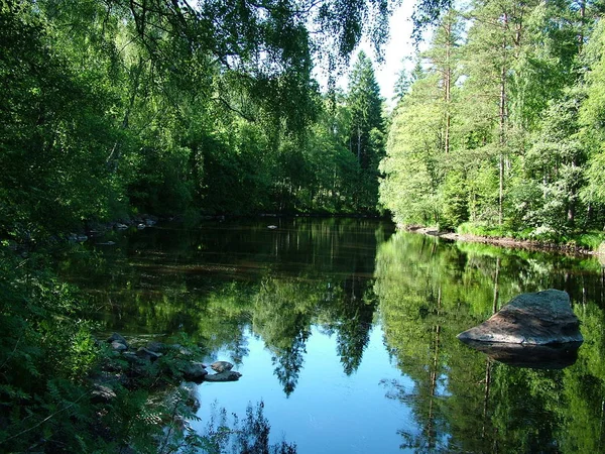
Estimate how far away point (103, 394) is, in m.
5.60
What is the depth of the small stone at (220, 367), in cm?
789.8
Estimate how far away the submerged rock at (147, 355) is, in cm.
744.9
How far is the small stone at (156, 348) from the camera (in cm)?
796.5
